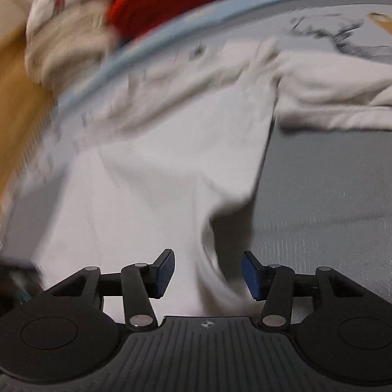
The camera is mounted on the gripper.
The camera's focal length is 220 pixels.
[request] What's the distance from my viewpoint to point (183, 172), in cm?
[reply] 29.4
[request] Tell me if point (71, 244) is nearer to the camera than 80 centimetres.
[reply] Yes
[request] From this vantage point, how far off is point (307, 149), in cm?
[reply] 23.1
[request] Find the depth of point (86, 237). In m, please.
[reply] 0.368
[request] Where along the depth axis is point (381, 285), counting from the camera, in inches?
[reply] 5.3
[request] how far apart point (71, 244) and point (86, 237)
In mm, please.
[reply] 53
